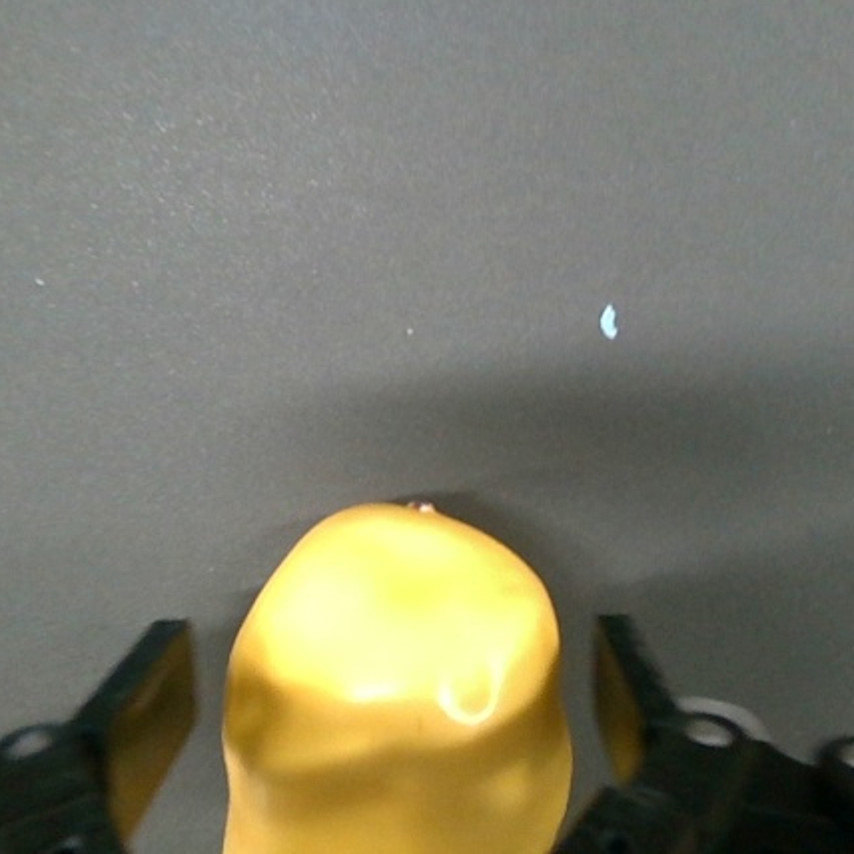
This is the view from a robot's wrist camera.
Before approaching the potato at (400, 675), how far must I move horizontally and vertically to be lined up (centimetres)? 0.3cm right, then 1.7cm up
How far away does the potato at (400, 675) sit from the point where this was shot (centimetres)? about 12.9cm
